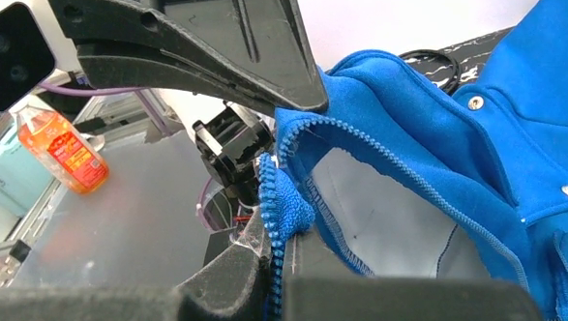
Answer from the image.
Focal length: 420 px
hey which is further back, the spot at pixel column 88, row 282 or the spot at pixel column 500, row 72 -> the spot at pixel column 88, row 282
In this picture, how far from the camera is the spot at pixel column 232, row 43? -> 180 mm
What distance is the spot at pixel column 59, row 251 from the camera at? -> 710 mm
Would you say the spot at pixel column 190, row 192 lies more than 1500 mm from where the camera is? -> nope
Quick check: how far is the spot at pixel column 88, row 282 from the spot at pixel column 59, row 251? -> 130 mm
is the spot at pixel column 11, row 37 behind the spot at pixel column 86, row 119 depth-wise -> nope
